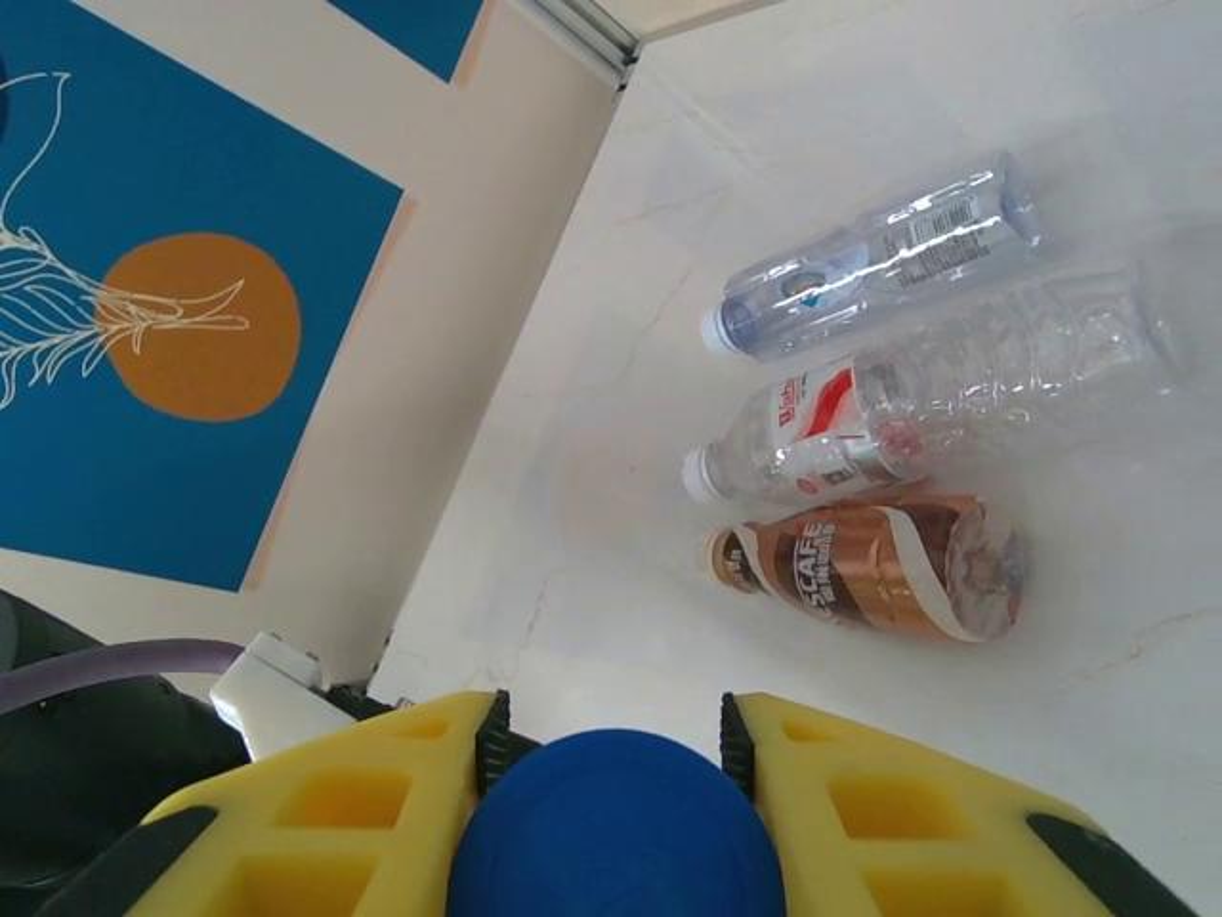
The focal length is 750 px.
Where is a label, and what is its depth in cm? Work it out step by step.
Pixel: (833, 459)
Opposite edges: (783, 452), (864, 422)
Size in pixels = √((864 − 783)² + (452 − 422)²) = 86 px
Actual size ≈ 4.0 cm
Depth = focal length × actual size ÷ size in pixels = 750 × 4.0 ÷ 86 = 34.9 cm
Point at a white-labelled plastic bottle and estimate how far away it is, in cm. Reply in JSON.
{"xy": [969, 228], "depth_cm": 32.9}
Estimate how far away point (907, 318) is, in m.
0.393
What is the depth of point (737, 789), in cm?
7.1
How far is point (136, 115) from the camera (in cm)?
57.4
